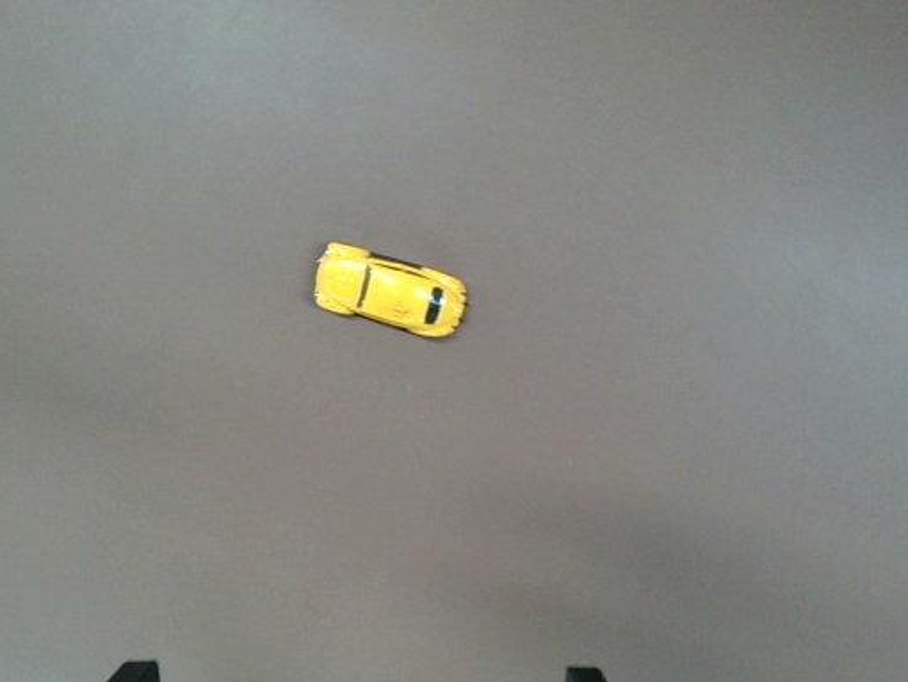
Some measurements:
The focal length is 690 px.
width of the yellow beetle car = 0.043 meters.
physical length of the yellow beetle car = 0.105 meters.
